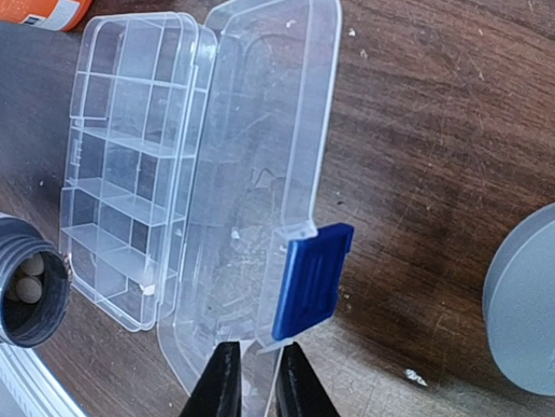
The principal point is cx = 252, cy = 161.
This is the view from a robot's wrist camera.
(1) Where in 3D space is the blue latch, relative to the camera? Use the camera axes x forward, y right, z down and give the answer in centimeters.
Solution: (7.3, 1.3, 2.1)
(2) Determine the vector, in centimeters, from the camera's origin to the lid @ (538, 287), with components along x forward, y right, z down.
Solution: (6.4, 6.7, 2.9)
